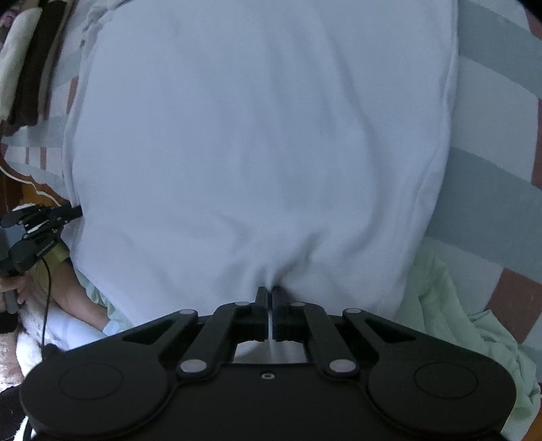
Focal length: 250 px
The spot at pixel (141, 43) is how far from the camera? I need it in m.
0.169 metres
Using depth, how far is the spot at pixel (383, 58) from the spot at pixel (260, 165)? I need it in m.
0.101 metres
If I'm looking through this camera, how far away is the spot at pixel (385, 82)? I need it in m.
0.110 metres
